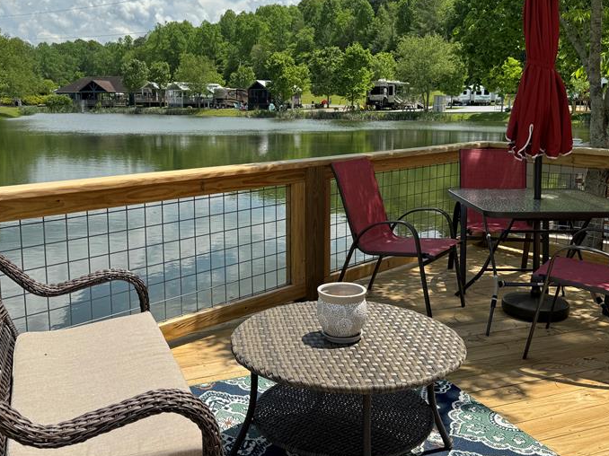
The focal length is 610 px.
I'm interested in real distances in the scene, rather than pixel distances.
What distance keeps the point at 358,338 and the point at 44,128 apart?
4841 cm

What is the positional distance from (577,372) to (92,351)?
2.54m

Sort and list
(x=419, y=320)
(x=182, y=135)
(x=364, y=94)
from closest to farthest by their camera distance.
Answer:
(x=419, y=320) → (x=182, y=135) → (x=364, y=94)

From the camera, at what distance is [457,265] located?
4.58m

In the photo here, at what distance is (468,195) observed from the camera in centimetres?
436

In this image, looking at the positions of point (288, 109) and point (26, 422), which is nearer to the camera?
point (26, 422)

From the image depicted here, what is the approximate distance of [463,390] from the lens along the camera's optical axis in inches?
125

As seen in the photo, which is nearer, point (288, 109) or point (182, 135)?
point (182, 135)

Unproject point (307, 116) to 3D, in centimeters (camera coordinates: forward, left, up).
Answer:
(6334, -32, 1170)

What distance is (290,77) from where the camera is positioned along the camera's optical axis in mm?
67250

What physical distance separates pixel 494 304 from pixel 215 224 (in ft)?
28.0

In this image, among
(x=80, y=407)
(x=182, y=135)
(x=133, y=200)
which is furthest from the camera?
(x=182, y=135)

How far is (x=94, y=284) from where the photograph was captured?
2.59m

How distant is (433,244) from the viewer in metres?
4.26

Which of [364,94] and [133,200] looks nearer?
[133,200]

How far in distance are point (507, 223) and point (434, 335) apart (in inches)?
110

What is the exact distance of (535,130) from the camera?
4062mm

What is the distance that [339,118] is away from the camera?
193 feet

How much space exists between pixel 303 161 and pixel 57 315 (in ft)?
19.0

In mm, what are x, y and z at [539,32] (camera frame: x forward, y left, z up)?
(4006, -1546, 1289)

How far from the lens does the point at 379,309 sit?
2.72 metres

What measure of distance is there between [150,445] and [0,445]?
1.38ft

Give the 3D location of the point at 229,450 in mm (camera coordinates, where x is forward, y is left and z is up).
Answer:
(2607, 315, -925)
